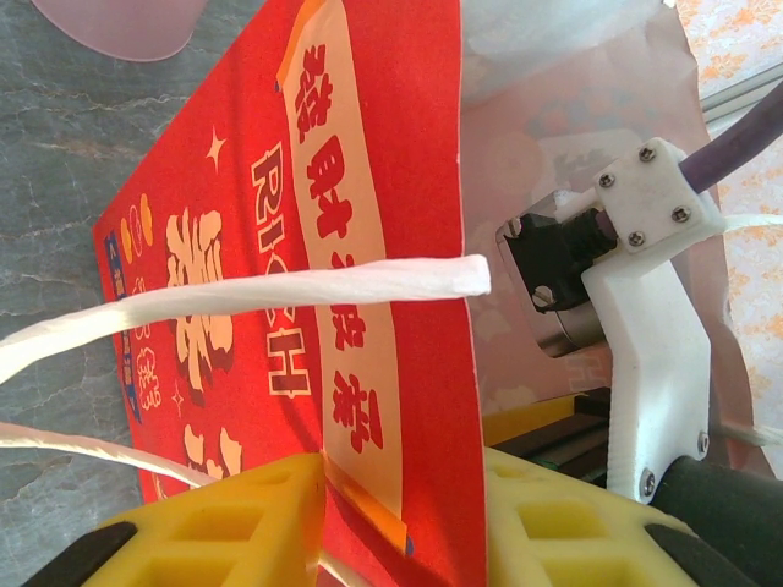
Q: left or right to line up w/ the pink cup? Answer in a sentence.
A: Relative to the gripper, the pink cup is on the left.
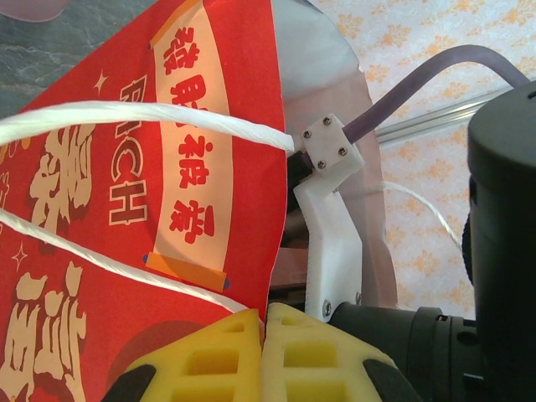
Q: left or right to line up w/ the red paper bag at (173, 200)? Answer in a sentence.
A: Relative to the gripper, the red paper bag is on the left.
